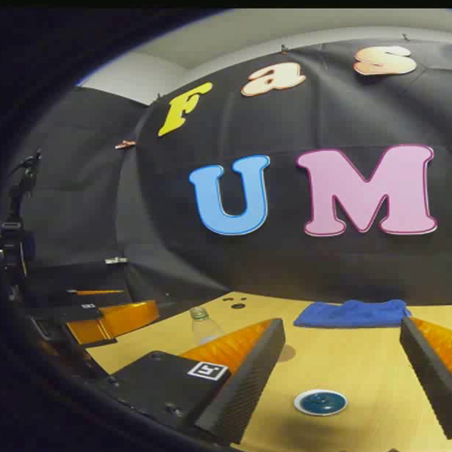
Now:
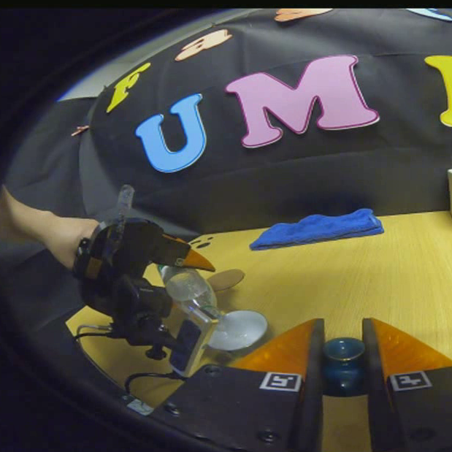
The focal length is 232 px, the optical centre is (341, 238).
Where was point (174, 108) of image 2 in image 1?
[237, 164]
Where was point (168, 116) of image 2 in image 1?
[229, 172]
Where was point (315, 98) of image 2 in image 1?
[385, 196]
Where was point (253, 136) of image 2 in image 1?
[316, 224]
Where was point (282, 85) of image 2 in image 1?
[356, 174]
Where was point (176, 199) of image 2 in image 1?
[216, 253]
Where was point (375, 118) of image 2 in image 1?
[433, 227]
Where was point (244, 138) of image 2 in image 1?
[307, 224]
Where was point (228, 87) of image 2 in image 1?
[299, 160]
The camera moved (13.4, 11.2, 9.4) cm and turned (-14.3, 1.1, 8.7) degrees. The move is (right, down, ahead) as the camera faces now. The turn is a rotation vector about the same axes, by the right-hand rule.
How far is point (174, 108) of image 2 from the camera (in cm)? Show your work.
In image 1: (237, 164)
Lens distortion: too large to triangulate
Depth by eye ≈ 53.4 cm
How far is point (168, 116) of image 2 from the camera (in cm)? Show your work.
In image 1: (229, 172)
Lens distortion: too large to triangulate
Depth by eye ≈ 54.9 cm
